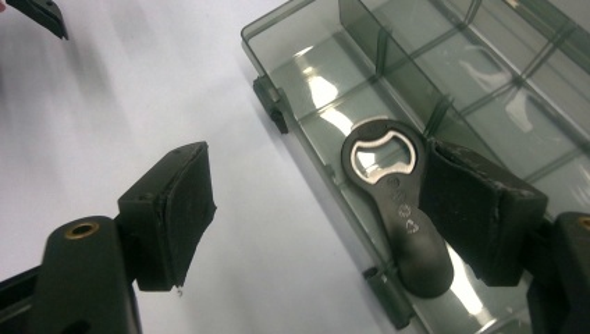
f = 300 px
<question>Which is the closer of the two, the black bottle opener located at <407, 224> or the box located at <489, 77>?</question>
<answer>black bottle opener</answer>
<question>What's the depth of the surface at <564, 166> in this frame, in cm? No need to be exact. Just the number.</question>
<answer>16</answer>
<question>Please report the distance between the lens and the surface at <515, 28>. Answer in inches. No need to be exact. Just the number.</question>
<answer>7</answer>
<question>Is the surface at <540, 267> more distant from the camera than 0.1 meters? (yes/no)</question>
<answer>no</answer>
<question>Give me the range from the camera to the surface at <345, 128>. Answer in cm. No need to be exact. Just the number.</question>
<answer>19</answer>
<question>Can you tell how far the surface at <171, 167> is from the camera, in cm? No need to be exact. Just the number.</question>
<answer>8</answer>
